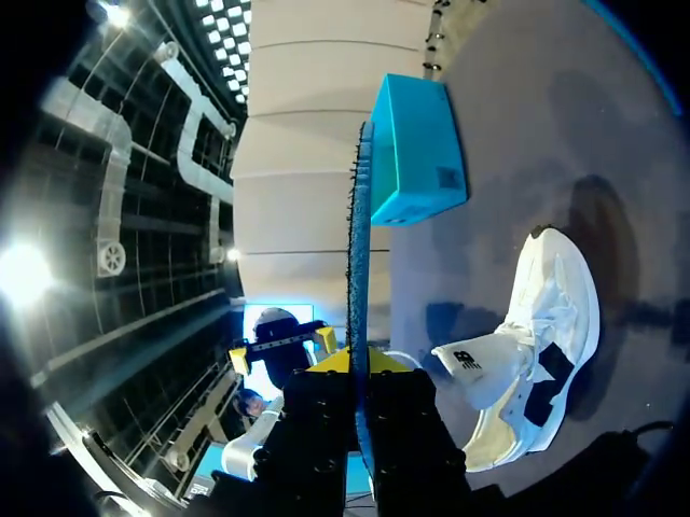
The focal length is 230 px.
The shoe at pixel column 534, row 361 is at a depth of 0.143 m.
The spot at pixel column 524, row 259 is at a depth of 0.196 m.
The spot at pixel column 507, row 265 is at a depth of 0.290 m.
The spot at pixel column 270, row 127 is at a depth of 1.736 m.
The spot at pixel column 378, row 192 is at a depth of 0.729 m.
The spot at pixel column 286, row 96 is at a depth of 1.653 m.
